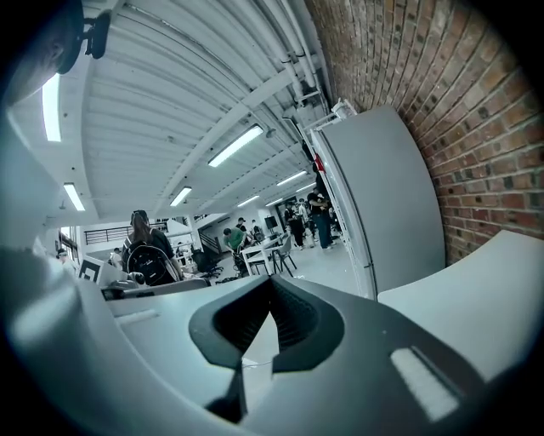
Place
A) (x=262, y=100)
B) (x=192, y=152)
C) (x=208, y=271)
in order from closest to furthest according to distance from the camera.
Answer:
(x=262, y=100) < (x=192, y=152) < (x=208, y=271)

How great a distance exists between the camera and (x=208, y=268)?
3.98 metres

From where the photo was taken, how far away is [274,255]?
2.40m

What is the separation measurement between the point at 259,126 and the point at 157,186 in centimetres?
297.4

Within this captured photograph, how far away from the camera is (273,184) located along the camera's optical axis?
13.239 feet

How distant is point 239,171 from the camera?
361.0 centimetres

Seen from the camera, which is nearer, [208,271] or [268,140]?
[268,140]

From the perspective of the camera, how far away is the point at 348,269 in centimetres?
174.1

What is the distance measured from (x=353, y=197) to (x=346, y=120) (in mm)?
453

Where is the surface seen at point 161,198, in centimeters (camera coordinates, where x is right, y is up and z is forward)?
(-324.5, 39.9, 305.7)

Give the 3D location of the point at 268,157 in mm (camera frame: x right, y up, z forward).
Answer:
(-117, 1535, 3434)

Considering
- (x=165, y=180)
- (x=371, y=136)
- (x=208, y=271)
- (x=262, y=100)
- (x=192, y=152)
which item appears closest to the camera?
(x=371, y=136)

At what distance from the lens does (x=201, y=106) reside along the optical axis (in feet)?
4.53

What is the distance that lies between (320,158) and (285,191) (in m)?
3.30

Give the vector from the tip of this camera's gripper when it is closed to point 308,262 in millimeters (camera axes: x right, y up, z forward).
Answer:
(815, -1081, 2608)

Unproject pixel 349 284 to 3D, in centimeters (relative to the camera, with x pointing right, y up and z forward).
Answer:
(99.9, -93.4, 137.1)

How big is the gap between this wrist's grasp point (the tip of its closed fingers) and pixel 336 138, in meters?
0.79

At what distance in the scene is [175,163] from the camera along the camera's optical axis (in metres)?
2.23

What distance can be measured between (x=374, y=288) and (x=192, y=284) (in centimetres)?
87.4

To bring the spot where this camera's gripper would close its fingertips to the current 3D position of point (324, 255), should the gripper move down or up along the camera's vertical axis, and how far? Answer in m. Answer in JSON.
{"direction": "down", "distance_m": 0.958}

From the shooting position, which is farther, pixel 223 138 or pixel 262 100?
pixel 223 138

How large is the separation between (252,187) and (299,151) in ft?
6.02

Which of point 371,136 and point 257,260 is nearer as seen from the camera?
point 371,136

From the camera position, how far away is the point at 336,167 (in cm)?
63.0

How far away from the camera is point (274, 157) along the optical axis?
11.154 ft

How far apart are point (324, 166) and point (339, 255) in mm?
2268

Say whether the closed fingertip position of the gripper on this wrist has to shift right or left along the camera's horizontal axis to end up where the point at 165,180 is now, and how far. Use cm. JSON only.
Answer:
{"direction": "left", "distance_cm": 266.0}
